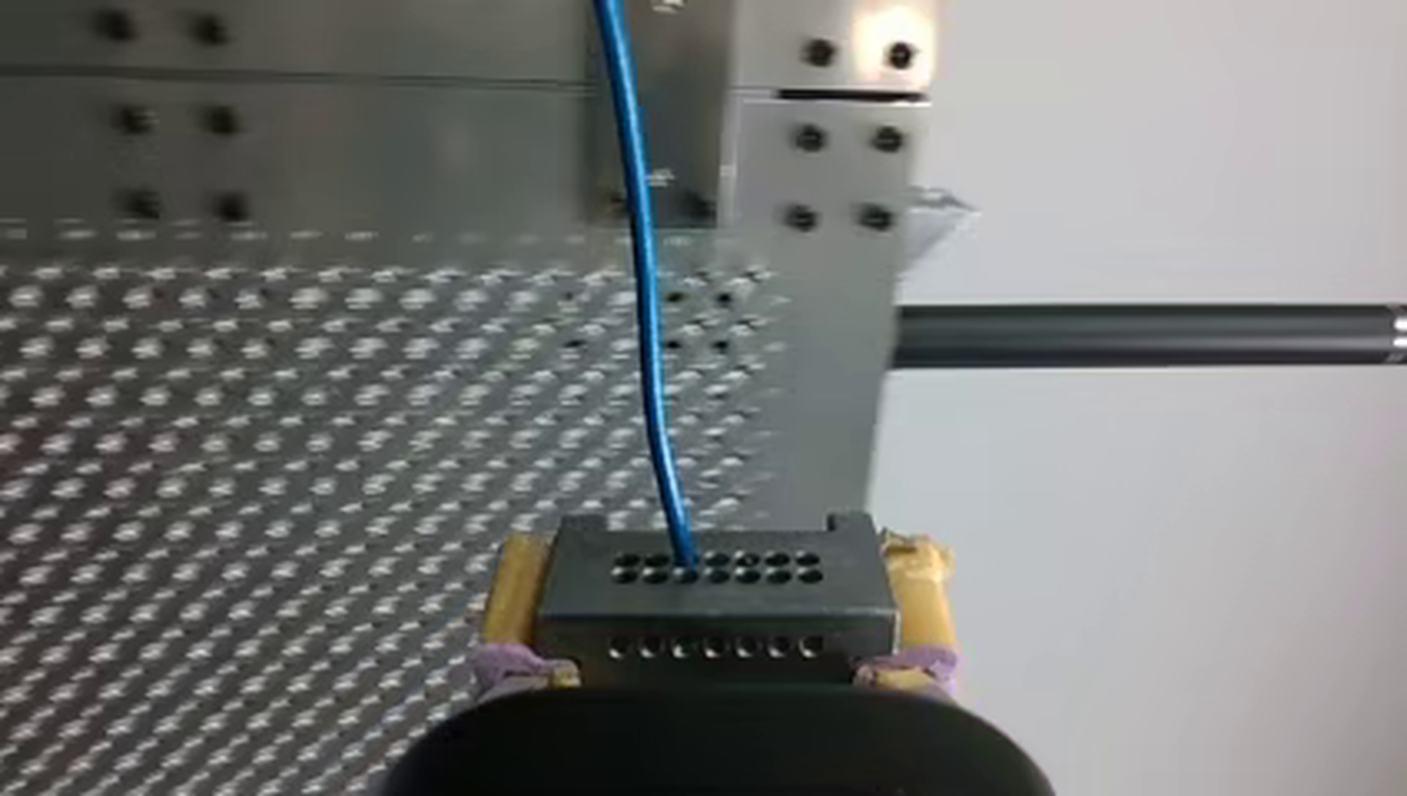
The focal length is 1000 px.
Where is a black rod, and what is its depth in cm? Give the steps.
Location: (1043, 336)
Endpoints: (1149, 306), (1149, 366)
Span in the image = 366 - 306 = 60 px
Actual span ≈ 2.7 cm
Depth = focal length · actual span / span in the image = 1000 · 2.7 / 60 = 45.0 cm
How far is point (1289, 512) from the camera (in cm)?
51.9
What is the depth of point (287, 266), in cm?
37.9
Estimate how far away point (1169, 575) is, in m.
0.53
